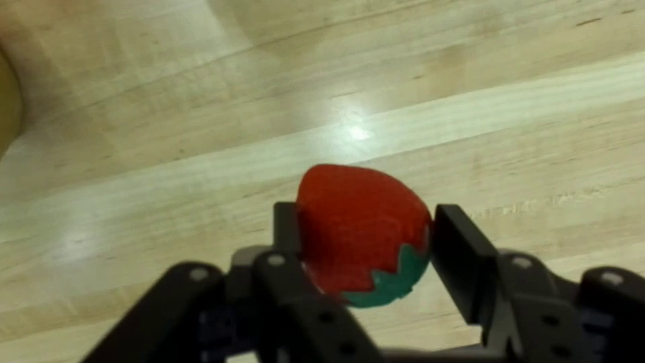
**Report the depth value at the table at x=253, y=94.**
25 cm

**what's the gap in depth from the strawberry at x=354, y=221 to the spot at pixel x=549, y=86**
12 cm

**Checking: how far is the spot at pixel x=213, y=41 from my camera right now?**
23 cm

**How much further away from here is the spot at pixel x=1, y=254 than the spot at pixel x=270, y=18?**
6 cm

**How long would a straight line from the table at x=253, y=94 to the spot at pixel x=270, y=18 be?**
4 cm

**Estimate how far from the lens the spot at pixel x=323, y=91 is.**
26 cm

